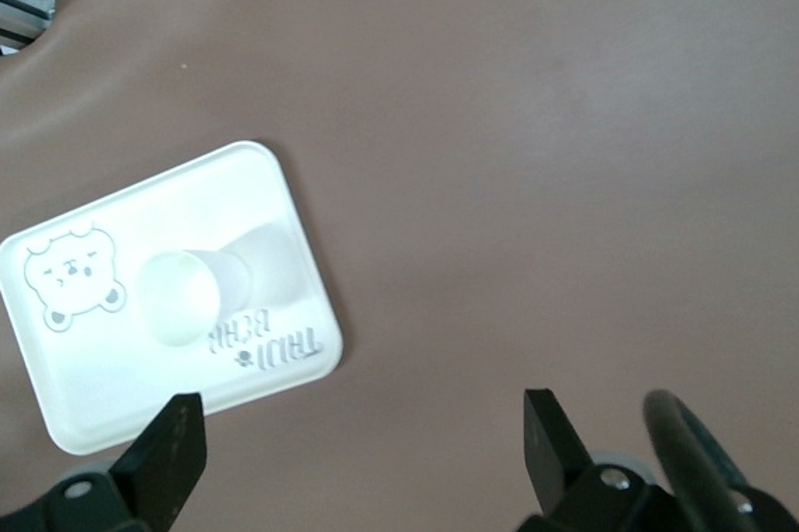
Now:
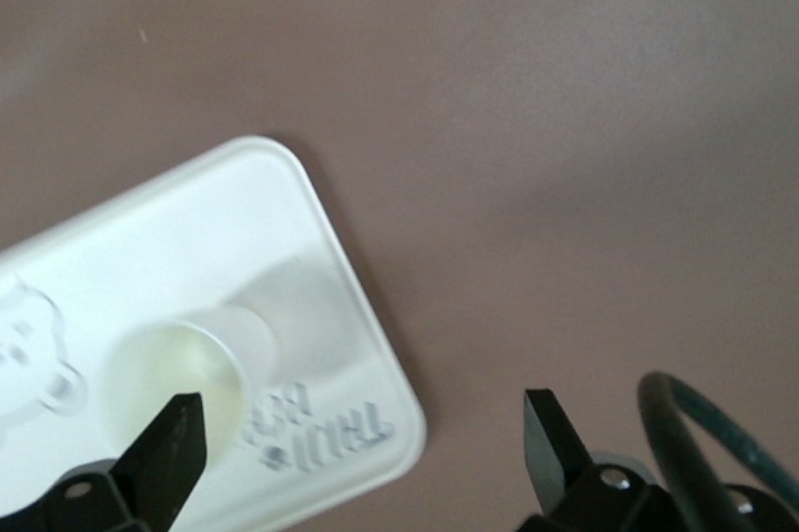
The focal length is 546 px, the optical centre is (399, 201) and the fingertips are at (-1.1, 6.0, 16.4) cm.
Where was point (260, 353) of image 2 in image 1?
[239, 286]
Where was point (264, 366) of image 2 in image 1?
[241, 295]
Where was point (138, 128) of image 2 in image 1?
[175, 128]
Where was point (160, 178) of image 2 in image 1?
[186, 162]
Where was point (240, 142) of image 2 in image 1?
[240, 143]
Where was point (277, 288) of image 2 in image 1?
[255, 243]
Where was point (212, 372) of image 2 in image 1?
[205, 291]
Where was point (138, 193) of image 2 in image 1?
[171, 170]
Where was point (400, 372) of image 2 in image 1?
[330, 310]
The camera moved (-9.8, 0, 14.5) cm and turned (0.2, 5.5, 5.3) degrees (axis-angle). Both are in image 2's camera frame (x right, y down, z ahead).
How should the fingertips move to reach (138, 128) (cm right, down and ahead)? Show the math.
Match in image 1: (175, 128)
Lens distortion: small
With the camera's turn undone = (175, 128) rotated by (-0.2, -5.5, -5.3) degrees = (105, 151)
Disparity in x = 105 - 138 = -33 px
Pixels from centre = 105 - 399 = -294 px
Depth = (focal length * move right - pixels from centre * move ahead) / disparity = (546 * (-9.8) - (-294) * 14.5) / (-33) = (-5350.8 - (-4263)) / (-33) = -1087.8 / (-33) = 33.0 cm
Right of the camera ~ -15.9 cm
Down from the camera ~ -4.5 cm
From the fingertips = (right, down, depth) - fingertips = (-15.9, -4.5, 33.0) - (-1.1, 6.0, 16.4) = (-14.8, -10.5, 16.6) cm
Would the fingertips close on that exact spot? no
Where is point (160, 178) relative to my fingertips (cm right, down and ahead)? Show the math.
Match in image 1: (186, 162)
Lens distortion: small
With the camera's turn undone = (186, 162) rotated by (-0.2, -5.5, -5.3) degrees = (120, 185)
Disparity in x = 120 - 160 = -40 px
Pixels from centre = 120 - 399 = -279 px
Depth = (focal length * move right - pixels from centre * move ahead) / disparity = (546 * (-9.8) - (-279) * 14.5) / (-40) = (-5350.8 - (-4045.5)) / (-40) = -1305.3 / (-40) = 32.6 cm
Right of the camera = (x - centre x) * depth / focal length = (160 - 399) * 32.6 / 546 = -14.3 cm
Down from the camera = (y - centre y) * depth / focal length = (178 - 201) * 32.6 / 546 = -1.4 cm
From the fingertips = (right, down, depth) - fingertips = (-14.3, -1.4, 32.6) - (-1.1, 6.0, 16.4) = (-13.2, -7.4, 16.2) cm
Would the fingertips close on that exact spot? no
